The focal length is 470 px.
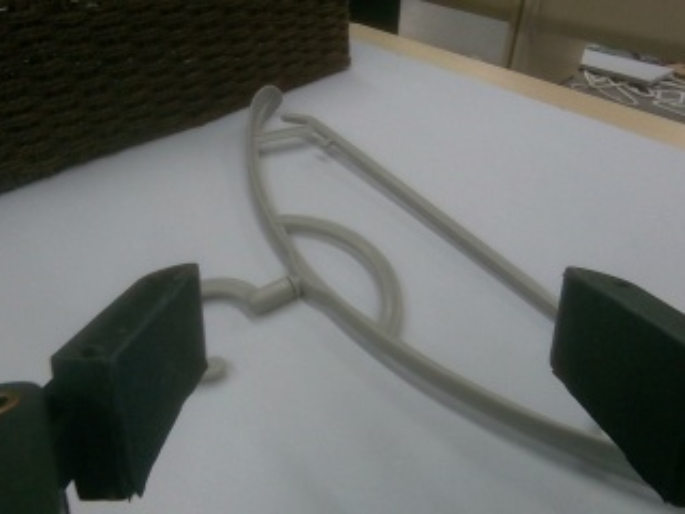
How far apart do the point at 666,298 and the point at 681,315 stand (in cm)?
21.3

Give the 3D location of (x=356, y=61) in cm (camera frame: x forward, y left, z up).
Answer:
(51.9, -1.5, 21.9)

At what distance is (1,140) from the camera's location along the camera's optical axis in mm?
324

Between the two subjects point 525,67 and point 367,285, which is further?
point 525,67

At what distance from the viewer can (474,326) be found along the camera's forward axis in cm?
24.2

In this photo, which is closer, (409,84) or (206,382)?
(206,382)

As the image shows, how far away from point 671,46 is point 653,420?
170.4 cm

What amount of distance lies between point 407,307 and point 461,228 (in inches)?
2.87

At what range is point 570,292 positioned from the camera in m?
0.094

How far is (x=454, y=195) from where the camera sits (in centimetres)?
32.7

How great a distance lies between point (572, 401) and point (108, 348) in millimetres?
204

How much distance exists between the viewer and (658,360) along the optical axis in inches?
2.92

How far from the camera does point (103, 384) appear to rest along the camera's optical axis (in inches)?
2.52

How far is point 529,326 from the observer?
0.241 metres

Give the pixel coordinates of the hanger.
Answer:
[343,247]

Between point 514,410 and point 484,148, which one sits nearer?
point 514,410

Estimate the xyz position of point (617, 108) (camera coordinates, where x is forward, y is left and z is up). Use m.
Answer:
(0.464, -0.273, 0.148)

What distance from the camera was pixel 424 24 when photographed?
2.164 m
